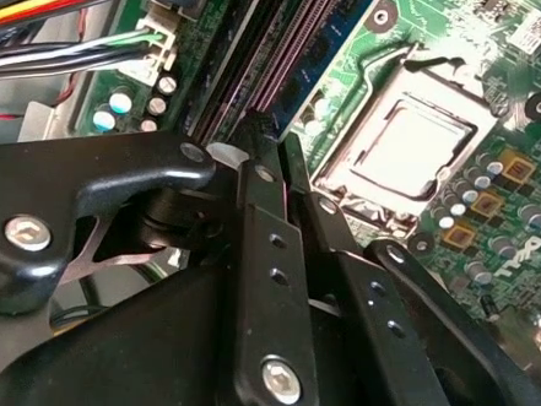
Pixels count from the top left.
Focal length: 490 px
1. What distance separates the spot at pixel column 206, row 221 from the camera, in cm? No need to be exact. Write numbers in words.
eleven centimetres
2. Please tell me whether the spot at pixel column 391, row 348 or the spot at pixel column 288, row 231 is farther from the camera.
the spot at pixel column 288, row 231
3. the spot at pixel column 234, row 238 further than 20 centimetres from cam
no
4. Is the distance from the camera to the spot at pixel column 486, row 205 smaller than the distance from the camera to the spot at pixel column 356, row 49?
no
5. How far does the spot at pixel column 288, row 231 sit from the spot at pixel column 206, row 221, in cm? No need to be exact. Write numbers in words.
two centimetres
